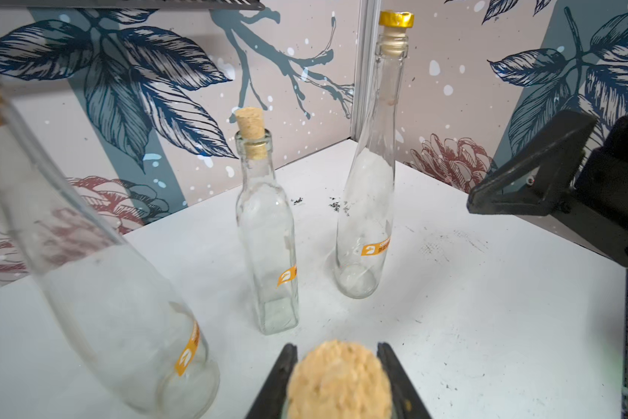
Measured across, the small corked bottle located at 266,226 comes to 51 millimeters.
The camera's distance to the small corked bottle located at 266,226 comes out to 239 millimeters.
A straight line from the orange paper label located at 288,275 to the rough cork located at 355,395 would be 224 millimeters long.
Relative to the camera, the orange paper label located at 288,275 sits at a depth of 283 millimeters.
